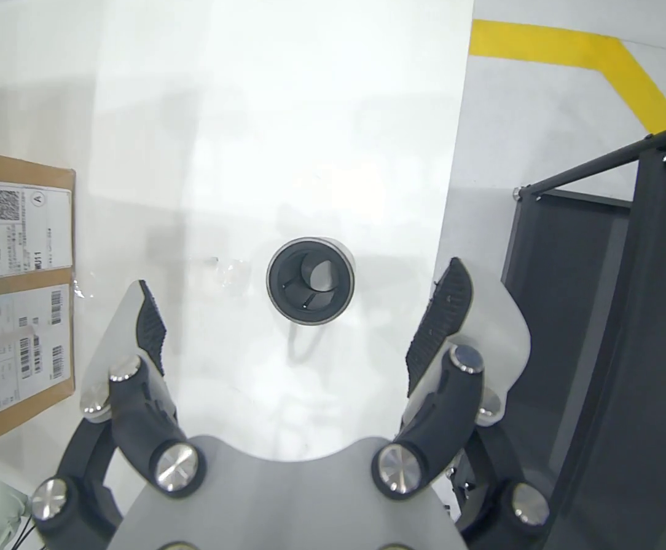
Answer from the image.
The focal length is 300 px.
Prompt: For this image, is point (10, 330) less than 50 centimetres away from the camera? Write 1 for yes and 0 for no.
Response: 1

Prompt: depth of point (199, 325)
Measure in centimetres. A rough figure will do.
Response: About 25 centimetres.

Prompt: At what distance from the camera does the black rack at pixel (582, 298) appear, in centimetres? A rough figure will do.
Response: About 74 centimetres.

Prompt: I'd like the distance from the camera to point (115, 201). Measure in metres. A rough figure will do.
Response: About 0.25 metres.

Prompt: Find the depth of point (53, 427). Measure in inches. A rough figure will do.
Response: About 11 inches.

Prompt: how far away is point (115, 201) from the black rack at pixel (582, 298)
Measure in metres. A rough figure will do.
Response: About 0.95 metres.

